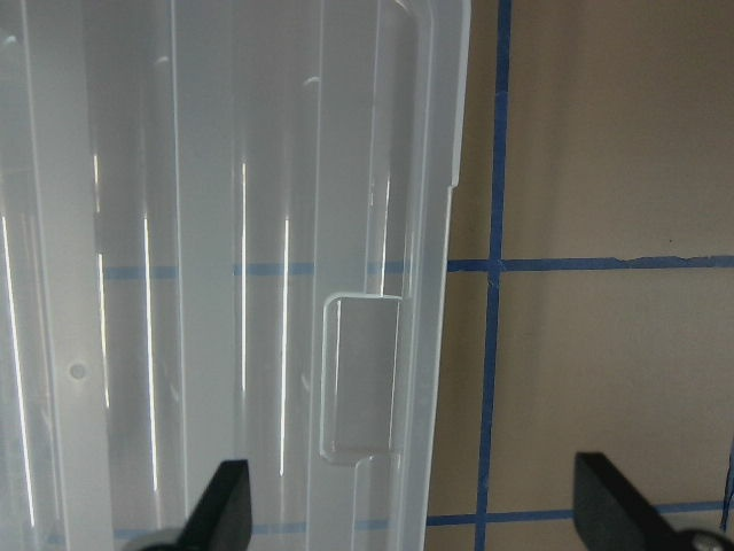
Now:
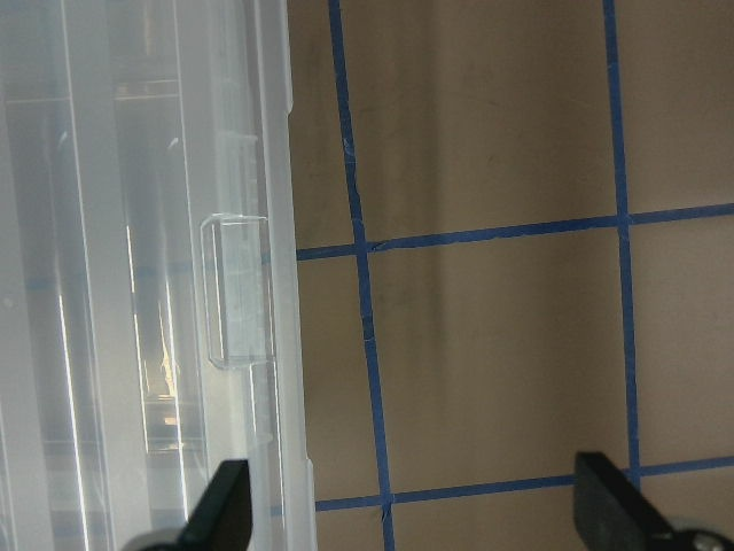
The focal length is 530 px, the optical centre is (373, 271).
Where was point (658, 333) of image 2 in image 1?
[519, 384]
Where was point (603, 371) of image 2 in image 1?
[458, 418]
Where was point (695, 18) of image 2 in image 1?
[599, 49]
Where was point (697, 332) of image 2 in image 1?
[560, 386]
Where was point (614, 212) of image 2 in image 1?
[485, 256]
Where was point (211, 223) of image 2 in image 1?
moved
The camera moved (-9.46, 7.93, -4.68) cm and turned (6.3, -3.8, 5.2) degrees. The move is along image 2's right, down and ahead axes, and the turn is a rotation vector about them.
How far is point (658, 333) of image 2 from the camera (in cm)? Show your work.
Match in image 1: (519, 384)
Lens distortion: small
Without the rotation = (519, 384) rotated by (-6.3, 3.8, -5.2) degrees = (575, 434)
Disparity in y = 434 − 333 = 101 px
Pixels from centre = 434 − 271 = 163 px
Depth = (focal length × move down − pixels from centre × move ahead) / disparity = (530 × 7.93 − 163 × (-4.68)) / 101 = (4202.9 − (-762.84)) / 101 = 4965.74 / 101 = 49.2 cm
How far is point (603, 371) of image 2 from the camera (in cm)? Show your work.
Match in image 1: (458, 418)
Lens distortion: small
Without the rotation = (458, 418) rotated by (-6.3, 3.8, -5.2) degrees = (515, 475)
Disparity in y = 475 − 371 = 104 px
Pixels from centre = 475 − 271 = 204 px
Depth = (focal length × move down − pixels from centre × move ahead) / disparity = (530 × 7.93 − 204 × (-4.68)) / 104 = (4202.9 − (-954.72)) / 104 = 5157.62 / 104 = 49.6 cm
